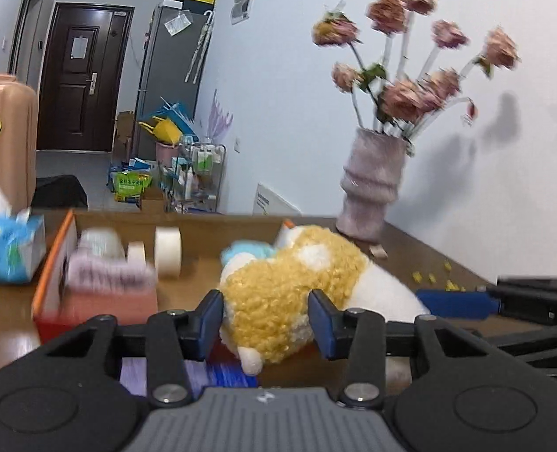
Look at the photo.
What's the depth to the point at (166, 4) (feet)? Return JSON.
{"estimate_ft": 7.7}
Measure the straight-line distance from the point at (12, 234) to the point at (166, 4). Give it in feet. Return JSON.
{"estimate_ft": 9.6}
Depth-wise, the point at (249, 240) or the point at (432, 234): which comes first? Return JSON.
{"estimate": "point at (249, 240)"}
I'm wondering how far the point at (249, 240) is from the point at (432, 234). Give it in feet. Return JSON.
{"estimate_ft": 1.7}
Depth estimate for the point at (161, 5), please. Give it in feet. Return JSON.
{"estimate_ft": 7.6}
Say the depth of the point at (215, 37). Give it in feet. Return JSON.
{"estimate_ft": 8.1}
